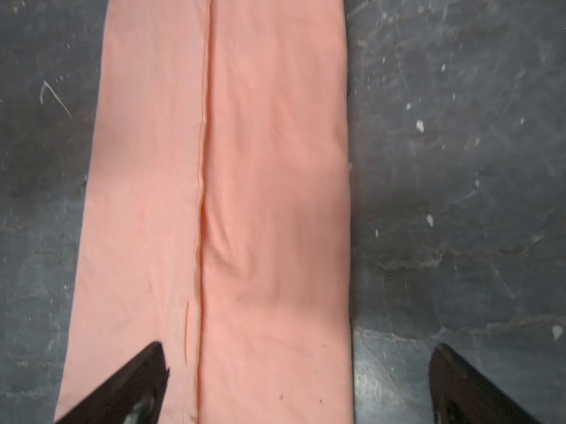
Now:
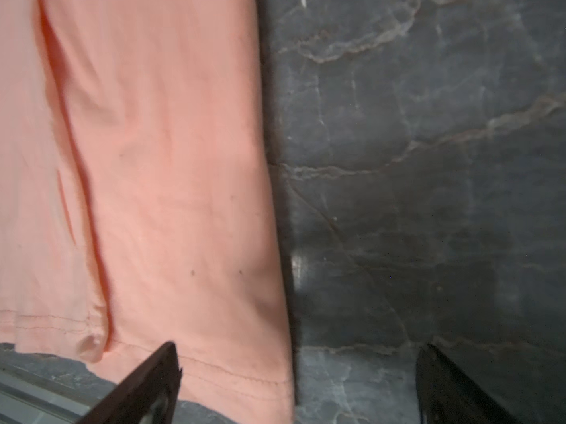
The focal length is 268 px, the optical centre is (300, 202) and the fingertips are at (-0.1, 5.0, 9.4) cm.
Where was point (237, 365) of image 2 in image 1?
out of view
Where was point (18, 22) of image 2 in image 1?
[180, 201]
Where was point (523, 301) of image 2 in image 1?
out of view
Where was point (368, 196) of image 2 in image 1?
[415, 357]
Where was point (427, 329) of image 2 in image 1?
out of view
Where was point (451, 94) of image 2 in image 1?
[464, 304]
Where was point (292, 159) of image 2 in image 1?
[364, 323]
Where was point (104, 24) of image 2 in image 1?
[244, 216]
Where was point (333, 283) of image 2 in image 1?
[389, 418]
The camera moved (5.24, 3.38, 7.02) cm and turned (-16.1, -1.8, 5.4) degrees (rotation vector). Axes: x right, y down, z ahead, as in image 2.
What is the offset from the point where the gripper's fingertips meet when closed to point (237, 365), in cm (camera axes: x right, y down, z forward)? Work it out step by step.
In image 1: out of view, so can't triangulate
Depth by eye ~ 12.4 cm
Right of the camera ~ -2.9 cm
Down from the camera ~ 7.1 cm
From the fingertips = (right, down, depth) - fingertips = (-2.9, 7.1, 12.4) - (-0.1, 5.0, 9.4) = (-2.8, 2.1, 3.0) cm
If I closed now, would that point be between the fingertips? no
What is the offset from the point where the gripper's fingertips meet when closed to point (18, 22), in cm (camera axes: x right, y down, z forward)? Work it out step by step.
In image 1: (180, 201)
Lens distortion: small
Corrected for the turn = (180, 201) rotated by (16.1, 1.8, -5.4) degrees = (183, 136)
Shift in x = 183 - 18 = 165 px
Pixels from centre = 183 - 300 = -117 px
Depth = (focal length * move right - pixels from centre * move ahead) / shift = (268 * 5.24 - (-117) * 7.02) / 165 = (1404.32 - (-821.34)) / 165 = 2225.66 / 165 = 13.5 cm
Right of the camera ~ -14.2 cm
Down from the camera ~ -8.6 cm
From the fingertips = (right, down, depth) - fingertips = (-14.2, -8.6, 13.5) - (-0.1, 5.0, 9.4) = (-14.1, -13.6, 4.1) cm
If I closed now, would that point be between the fingertips? no
